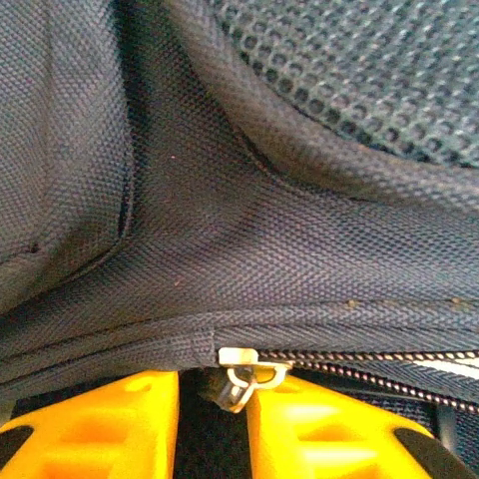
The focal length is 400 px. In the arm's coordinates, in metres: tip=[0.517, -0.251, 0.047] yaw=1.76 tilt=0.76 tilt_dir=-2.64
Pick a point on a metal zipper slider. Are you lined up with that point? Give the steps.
Metal zipper slider: pixel (241, 369)
Spot straight below the gripper: (213, 385)
Error right in the image ~ 0.011 m
Error up in the image ~ 0.005 m
Image right, in the arm's axes = (cos(yaw), sin(yaw)) = (cos(1.76), sin(1.76)) = (-0.188, 0.982)
Image up, in the arm's axes = (-sin(yaw), cos(yaw)) = (-0.982, -0.188)
Move = error right * image right + error up * image up = 0.011 * (-0.188, 0.982) + 0.005 * (-0.982, -0.188) = (-0.007, 0.010) m
Goal = tip + move = (0.517, -0.251) + (-0.007, 0.010) = (0.510, -0.241) m
Distance to move = sqrt((-0.007)**2 + 0.010**2) = 0.012 m
Lined up (within 0.02 m)? 0.012 < 0.02, so yes
